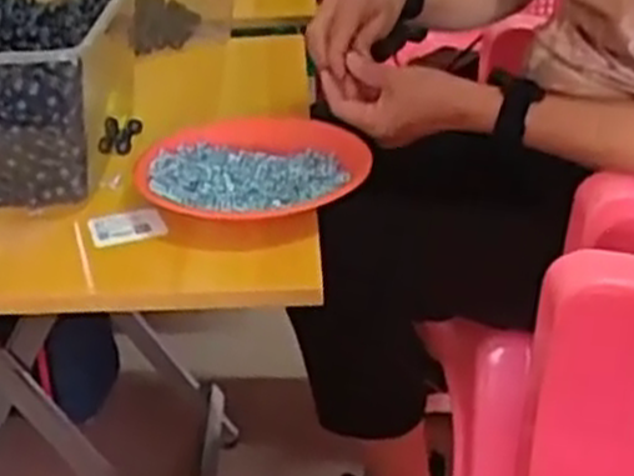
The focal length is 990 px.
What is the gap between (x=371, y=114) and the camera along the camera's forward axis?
0.89 m

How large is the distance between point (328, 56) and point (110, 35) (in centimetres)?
35.3

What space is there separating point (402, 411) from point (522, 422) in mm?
124

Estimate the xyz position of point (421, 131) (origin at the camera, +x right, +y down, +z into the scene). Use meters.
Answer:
(0.090, -0.093, 0.883)

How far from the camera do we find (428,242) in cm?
92.5

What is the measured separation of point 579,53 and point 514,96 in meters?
0.13

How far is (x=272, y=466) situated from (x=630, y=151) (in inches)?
24.68

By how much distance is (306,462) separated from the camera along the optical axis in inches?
49.24

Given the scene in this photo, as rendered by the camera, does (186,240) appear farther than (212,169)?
No

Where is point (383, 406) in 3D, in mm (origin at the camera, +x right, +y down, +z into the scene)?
(63, 163, 978)

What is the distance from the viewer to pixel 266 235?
76.4 centimetres

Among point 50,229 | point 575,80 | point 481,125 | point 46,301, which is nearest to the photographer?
point 46,301

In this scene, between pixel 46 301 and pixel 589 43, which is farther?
pixel 589 43

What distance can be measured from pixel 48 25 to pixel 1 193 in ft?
0.64

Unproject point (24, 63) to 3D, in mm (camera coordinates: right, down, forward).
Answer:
(-224, -134, 738)

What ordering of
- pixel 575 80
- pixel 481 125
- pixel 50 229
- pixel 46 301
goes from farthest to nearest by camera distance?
pixel 575 80 > pixel 481 125 > pixel 50 229 > pixel 46 301

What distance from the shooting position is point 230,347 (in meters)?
1.38

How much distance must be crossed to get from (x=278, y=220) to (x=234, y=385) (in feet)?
2.33

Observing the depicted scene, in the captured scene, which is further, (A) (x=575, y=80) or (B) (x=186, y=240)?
(A) (x=575, y=80)

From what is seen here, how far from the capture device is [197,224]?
753mm

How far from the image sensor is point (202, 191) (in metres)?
0.80

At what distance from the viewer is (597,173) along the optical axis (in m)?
0.85

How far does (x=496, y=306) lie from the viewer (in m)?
0.95
